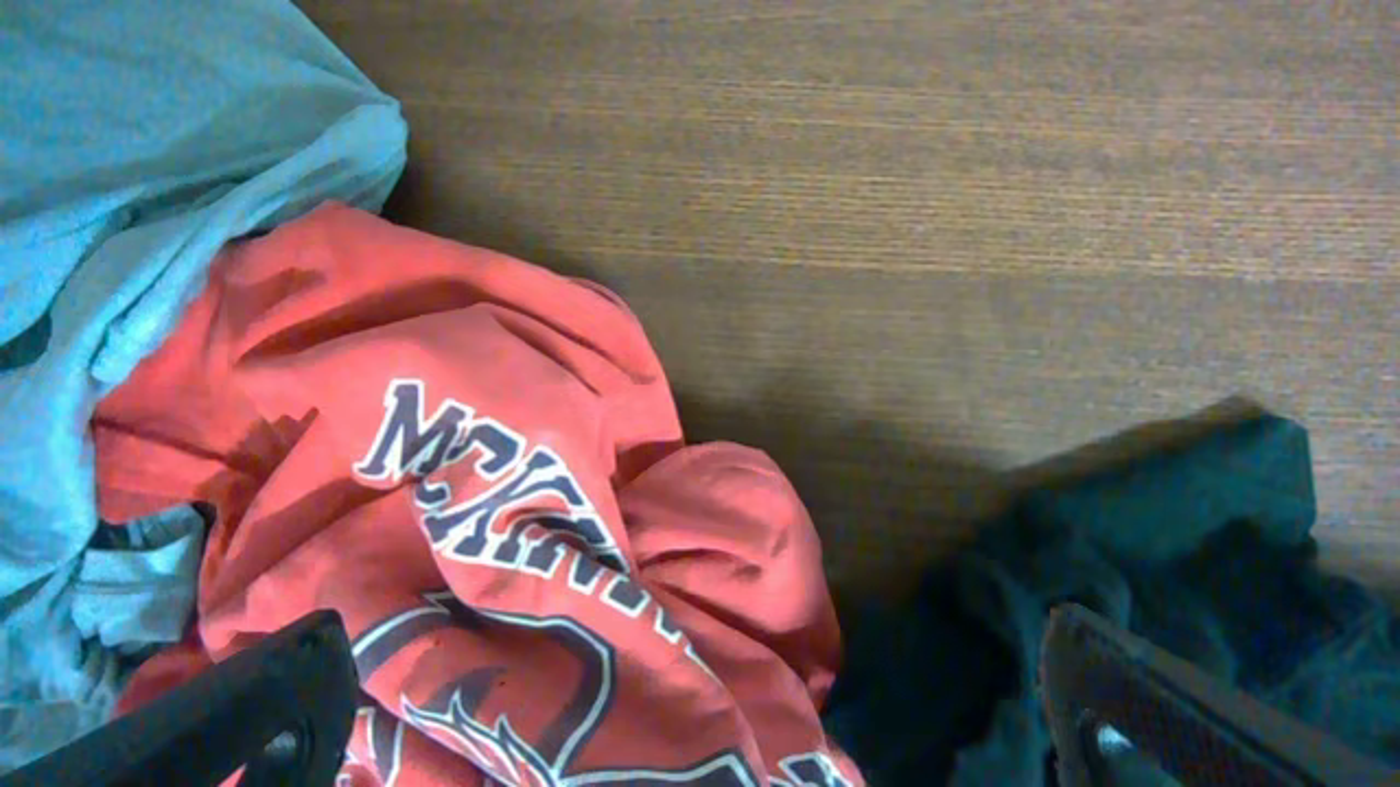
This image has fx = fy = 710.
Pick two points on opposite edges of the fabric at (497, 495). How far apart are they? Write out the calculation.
True span ≈ 24.7 cm
Edges: (99, 495), (795, 495)
Apparent span = 795 - 99 = 696 px
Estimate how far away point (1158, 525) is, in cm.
23.8
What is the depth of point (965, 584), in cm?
23.7
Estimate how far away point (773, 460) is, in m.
0.257
